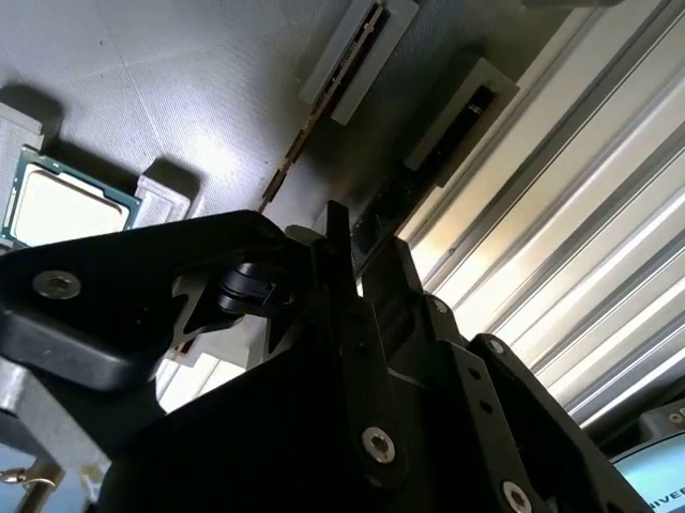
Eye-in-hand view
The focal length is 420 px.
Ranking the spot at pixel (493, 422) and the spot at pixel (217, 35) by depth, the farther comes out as the spot at pixel (217, 35).
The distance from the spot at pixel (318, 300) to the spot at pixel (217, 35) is 0.09 metres.
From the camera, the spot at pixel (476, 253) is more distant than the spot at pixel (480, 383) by 0.09 metres.
